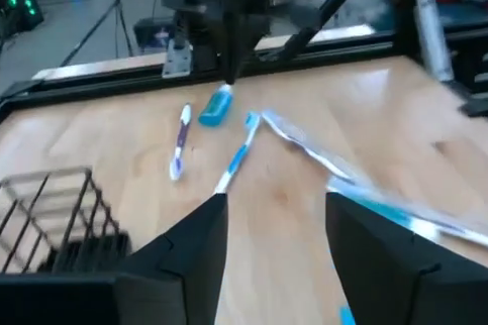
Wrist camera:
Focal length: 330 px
the toothbrush at (254, 118) along-axis offset from the gripper tips	35 cm
remaining stroke from the gripper tips to the small blue bottle	37 cm
lateral gap from the fingertips to the small blue bottle	5 cm left
